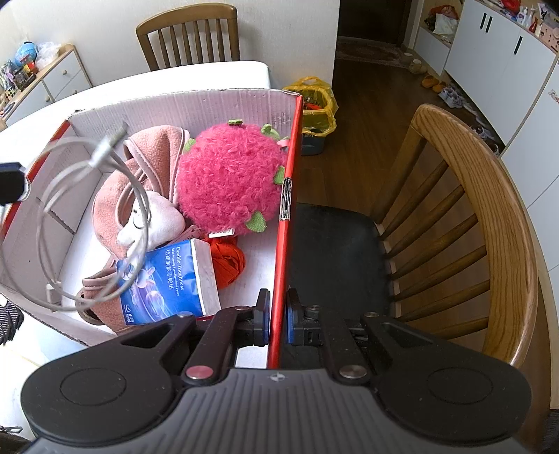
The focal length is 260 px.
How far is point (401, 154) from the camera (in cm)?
44.0
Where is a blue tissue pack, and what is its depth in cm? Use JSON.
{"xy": [175, 281], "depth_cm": 15.6}
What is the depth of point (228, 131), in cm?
17.6
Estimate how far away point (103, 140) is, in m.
0.243
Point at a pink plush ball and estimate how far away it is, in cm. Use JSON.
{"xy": [226, 175], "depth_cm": 16.7}
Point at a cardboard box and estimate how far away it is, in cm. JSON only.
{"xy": [74, 248], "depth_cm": 25.2}
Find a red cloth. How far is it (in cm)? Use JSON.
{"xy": [227, 259], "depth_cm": 19.9}
